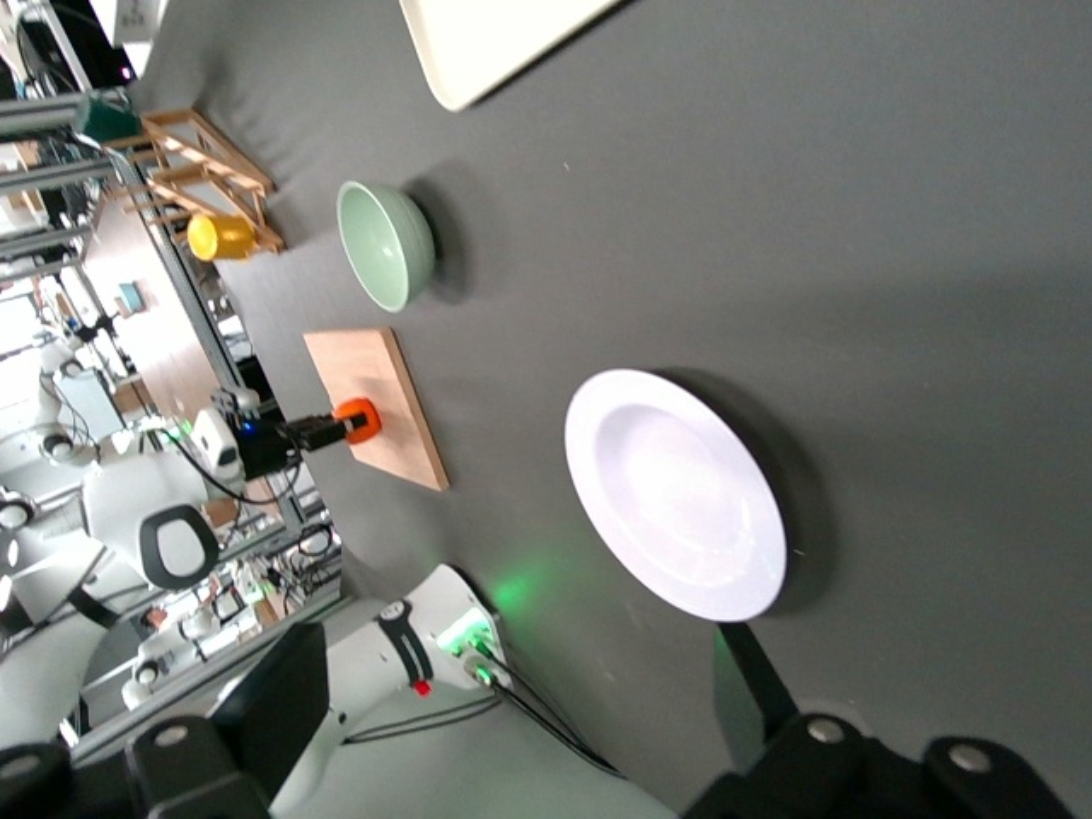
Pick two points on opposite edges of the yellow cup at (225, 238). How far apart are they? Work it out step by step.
True size ≈ 9.9 cm
Opposite edges: (188, 238), (255, 238)
Apparent size = 255 − 188 = 67 px
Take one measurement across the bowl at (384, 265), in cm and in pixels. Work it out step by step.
True size ≈ 12.4 cm
Opposite edges: (358, 183), (415, 296)
Apparent size = √((415 − 358)² + (296 − 183)²) = 127 px
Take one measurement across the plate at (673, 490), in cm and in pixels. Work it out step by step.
True size ≈ 21.5 cm
Opposite edges: (589, 379), (762, 610)
Apparent size = √((762 − 589)² + (610 − 379)²) = 289 px
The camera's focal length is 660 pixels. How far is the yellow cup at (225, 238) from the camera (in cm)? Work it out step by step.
Depth = focal length × true size / apparent size = 660 × 9.9 / 67 = 97.5 cm
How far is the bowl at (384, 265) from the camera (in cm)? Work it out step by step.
Depth = focal length × true size / apparent size = 660 × 12.4 / 127 = 64.4 cm
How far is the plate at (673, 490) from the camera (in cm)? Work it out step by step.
Depth = focal length × true size / apparent size = 660 × 21.5 / 289 = 49.1 cm
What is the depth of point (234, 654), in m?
1.510
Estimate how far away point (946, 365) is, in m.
0.346
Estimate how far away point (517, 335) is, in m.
0.640
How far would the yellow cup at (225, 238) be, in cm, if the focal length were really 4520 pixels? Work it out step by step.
Depth = focal length × true size / apparent size = 4520 × 9.9 / 67 = 667.9 cm
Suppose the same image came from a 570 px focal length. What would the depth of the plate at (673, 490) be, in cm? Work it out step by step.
Depth = focal length × true size / apparent size = 570 × 21.5 / 289 = 42.4 cm
